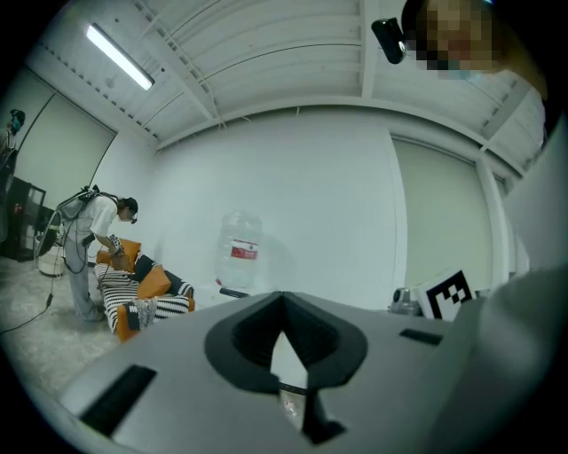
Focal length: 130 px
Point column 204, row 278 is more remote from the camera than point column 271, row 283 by 147 millimetres.
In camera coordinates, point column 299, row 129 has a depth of 1205 millimetres.
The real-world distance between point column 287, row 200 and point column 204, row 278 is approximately 992 millimetres.
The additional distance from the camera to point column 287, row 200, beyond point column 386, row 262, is 282 millimetres.
